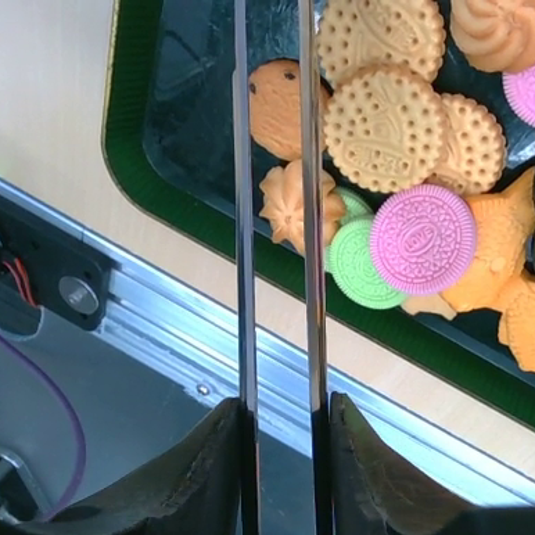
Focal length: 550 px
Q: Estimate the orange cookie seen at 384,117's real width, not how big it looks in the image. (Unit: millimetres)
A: About 46 mm.
